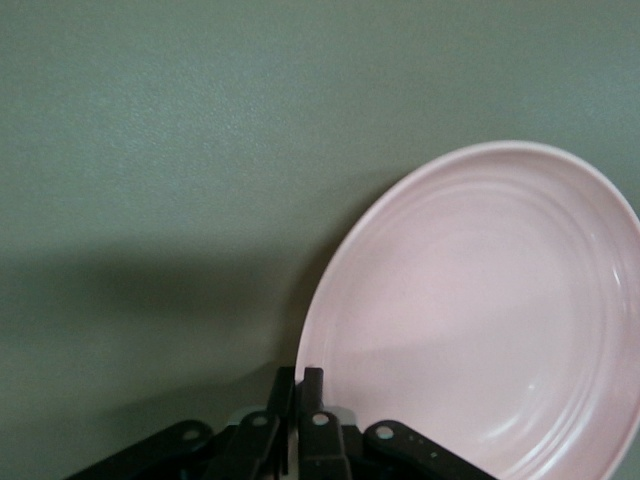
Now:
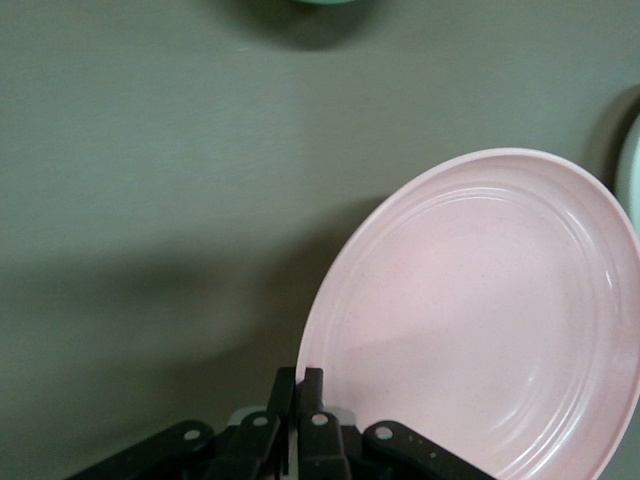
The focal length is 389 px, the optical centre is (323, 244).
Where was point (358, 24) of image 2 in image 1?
out of view
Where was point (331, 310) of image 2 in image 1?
moved
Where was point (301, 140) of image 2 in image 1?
out of view
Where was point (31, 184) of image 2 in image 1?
out of view
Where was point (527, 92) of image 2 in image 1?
out of view
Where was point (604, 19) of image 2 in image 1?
out of view
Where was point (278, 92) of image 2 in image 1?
out of view
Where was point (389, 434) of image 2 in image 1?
on the gripper
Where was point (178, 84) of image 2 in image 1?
out of view
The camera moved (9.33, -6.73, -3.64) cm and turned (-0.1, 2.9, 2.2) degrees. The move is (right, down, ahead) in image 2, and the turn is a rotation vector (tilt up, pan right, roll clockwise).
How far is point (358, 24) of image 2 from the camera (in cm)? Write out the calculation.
Same point in image 1: out of view, so can't triangulate
Depth ≈ 23.0 cm
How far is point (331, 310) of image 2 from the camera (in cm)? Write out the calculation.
Same point in image 1: it moved, so can't triangulate
Depth ≈ 15.3 cm
